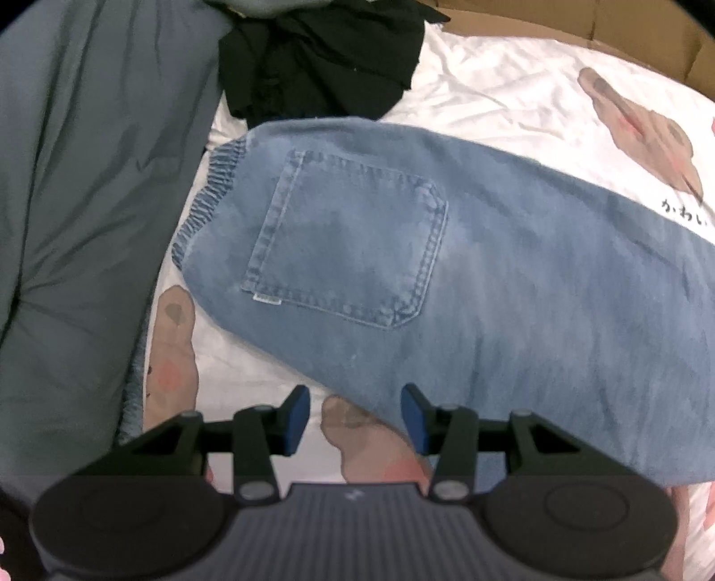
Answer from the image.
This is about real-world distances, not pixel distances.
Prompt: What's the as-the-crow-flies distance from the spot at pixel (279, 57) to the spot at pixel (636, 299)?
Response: approximately 47.1 cm

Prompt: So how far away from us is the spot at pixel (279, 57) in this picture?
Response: approximately 31.7 cm

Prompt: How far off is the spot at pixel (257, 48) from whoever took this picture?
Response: approximately 31.8 cm

